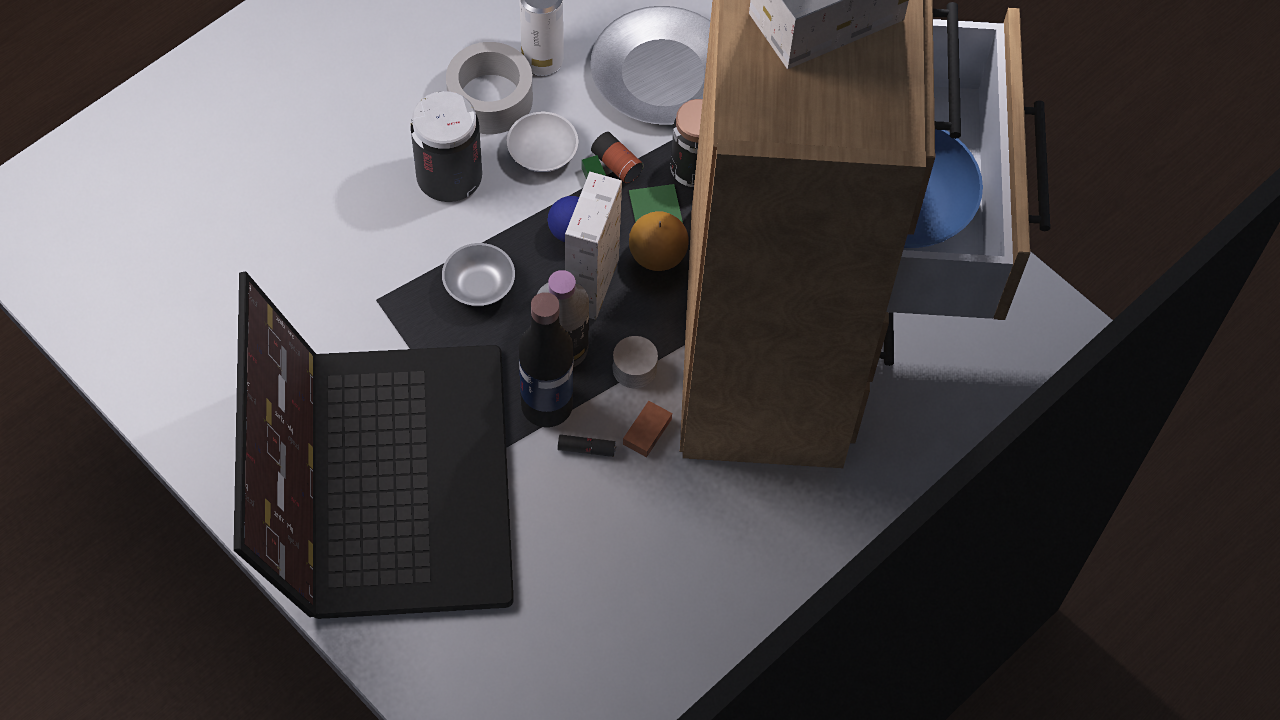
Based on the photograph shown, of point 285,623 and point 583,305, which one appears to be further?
point 285,623

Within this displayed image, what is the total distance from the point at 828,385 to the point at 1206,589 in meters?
1.18

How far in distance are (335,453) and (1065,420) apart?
2.711ft

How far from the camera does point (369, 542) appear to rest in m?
2.26

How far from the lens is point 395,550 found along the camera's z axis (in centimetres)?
226.2

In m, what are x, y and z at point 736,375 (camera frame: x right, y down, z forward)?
(0.102, 0.016, 2.157)

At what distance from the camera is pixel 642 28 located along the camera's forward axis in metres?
2.62

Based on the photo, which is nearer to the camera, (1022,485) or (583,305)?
(1022,485)

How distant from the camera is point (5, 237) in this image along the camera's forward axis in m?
2.45

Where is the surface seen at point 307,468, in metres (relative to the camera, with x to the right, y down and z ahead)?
(-0.371, 0.121, 2.279)

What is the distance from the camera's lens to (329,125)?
8.352 feet

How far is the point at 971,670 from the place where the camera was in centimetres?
280.6

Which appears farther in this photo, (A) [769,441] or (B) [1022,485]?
(A) [769,441]

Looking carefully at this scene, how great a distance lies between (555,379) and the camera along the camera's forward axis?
2.25m

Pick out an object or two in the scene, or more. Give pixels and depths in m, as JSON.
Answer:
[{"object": "plate", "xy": [652, 62], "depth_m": 2.602}, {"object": "bottle", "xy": [546, 365], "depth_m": 2.227}]

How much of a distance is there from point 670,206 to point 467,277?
265 millimetres

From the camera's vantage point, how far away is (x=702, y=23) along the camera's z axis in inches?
103.00

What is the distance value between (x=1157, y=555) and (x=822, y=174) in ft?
4.98
